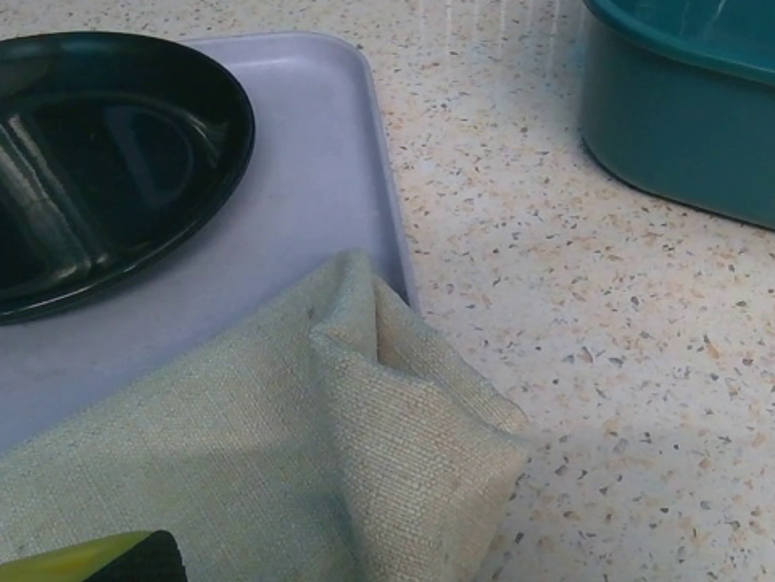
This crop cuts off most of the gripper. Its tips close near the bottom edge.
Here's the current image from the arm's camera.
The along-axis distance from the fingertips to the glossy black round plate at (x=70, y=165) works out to 15.7 centimetres.
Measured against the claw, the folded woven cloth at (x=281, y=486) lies left.
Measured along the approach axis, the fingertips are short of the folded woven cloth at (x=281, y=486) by 4.2 centimetres.
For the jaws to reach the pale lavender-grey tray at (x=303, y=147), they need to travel 7.1 centimetres left, 2.9 centimetres up and 18.3 centimetres forward.
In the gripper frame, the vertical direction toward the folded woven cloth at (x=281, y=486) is down.
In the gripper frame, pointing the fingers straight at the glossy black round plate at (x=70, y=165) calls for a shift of 15.0 centimetres left and 2.7 centimetres up.
